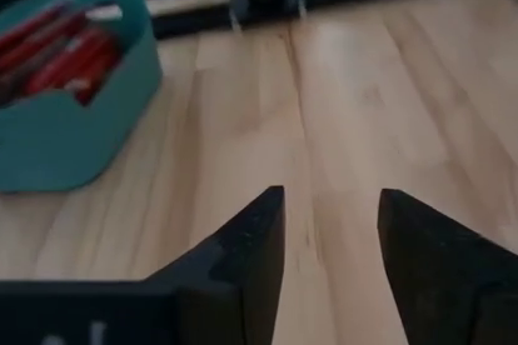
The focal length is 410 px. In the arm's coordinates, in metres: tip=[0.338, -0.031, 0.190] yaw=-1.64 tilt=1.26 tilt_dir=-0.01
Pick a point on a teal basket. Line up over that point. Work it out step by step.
Teal basket: pixel (35, 140)
Where the gripper would land: below the picture
Error right in the picture ~ -0.272 m
Error up in the picture ~ 0.209 m
Picture right, in the arm's axes = (cos(yaw), sin(yaw)) = (cos(-1.64), sin(-1.64)) = (-0.069, -0.998)
Picture up, in the arm's axes = (-sin(yaw), cos(yaw)) = (0.998, -0.069)
Move = error right * picture right + error up * picture up = -0.272 * (-0.069, -0.998) + 0.209 * (0.998, -0.069) = (0.227, 0.257) m
Target = tip + move = (0.338, -0.031) + (0.227, 0.257) = (0.565, 0.226) m
Length of the move = sqrt(0.227**2 + 0.257**2) = 0.343 m
Lined up already (within 0.02 m)? 0.343 >= 0.02, so no
